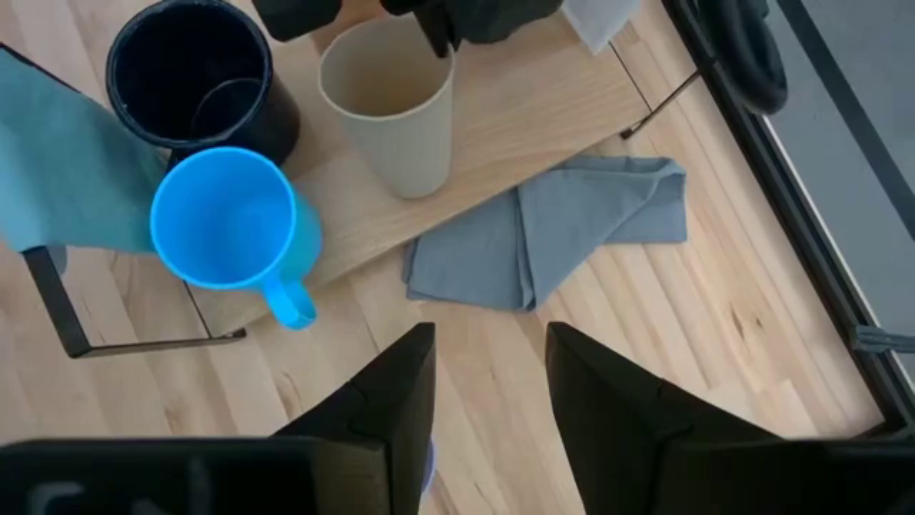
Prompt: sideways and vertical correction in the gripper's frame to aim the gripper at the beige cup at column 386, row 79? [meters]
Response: Move the gripper 0.056 meters left and 0.060 meters up.

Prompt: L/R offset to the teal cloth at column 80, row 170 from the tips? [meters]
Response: From here, 0.225 meters left.

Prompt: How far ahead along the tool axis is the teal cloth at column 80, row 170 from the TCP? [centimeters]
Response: 17.1 centimeters more.

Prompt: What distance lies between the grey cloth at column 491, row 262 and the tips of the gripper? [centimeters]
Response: 30.3 centimeters away.

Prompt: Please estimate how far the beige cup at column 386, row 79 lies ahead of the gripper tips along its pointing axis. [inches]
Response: Around 9.4 inches forward.

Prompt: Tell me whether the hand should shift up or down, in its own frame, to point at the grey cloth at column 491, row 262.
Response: You'd move down.

